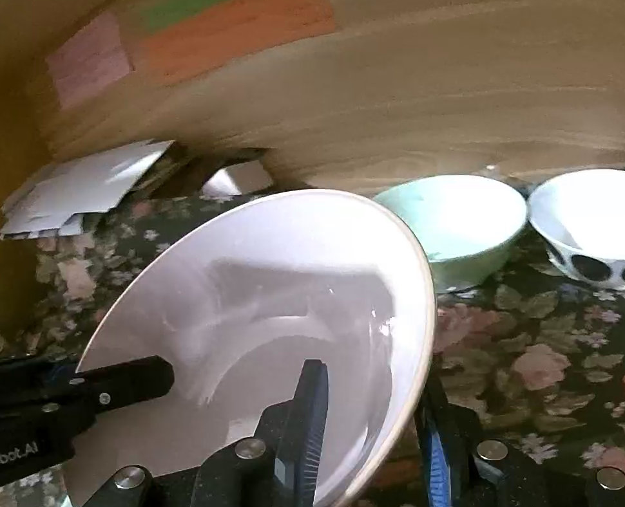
Distance between the spot at (x=573, y=143) and the spot at (x=196, y=117) please
Use mm. 390
From the camera's point of view, how much farther is the spot at (x=120, y=22) than the spot at (x=432, y=313)? Use mm. 259
Distance of the spot at (x=55, y=291) from the lens? Use mm. 415
Now find how far the spot at (x=432, y=313) is from the spot at (x=245, y=482). Use mm. 61
What depth would a depth sensor at the camera report for the spot at (x=513, y=352)? Use mm. 231
Taking the spot at (x=573, y=143) as the closer one, how much farther is the spot at (x=196, y=117)? Use mm. 106
how far away is the spot at (x=245, y=482) from the camera in this shot
Use mm. 68
